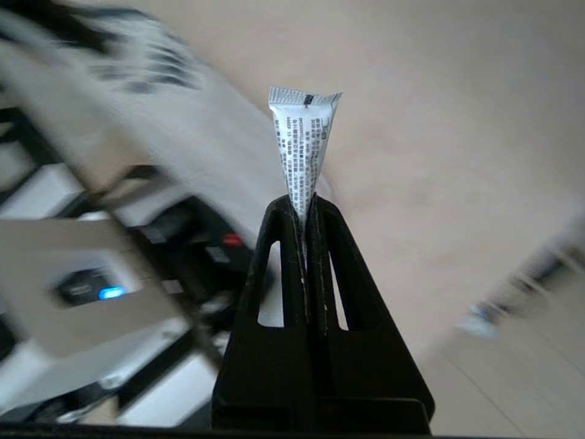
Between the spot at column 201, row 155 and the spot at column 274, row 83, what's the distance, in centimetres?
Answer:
8.3 centimetres
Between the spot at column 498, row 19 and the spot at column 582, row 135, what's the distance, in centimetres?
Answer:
9.9 centimetres
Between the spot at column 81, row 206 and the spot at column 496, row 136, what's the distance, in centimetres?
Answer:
49.6 centimetres
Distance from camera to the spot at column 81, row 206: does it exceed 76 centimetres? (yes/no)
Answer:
no
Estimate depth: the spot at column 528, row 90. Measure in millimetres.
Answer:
280 millimetres
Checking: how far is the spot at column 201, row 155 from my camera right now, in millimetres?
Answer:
320 millimetres
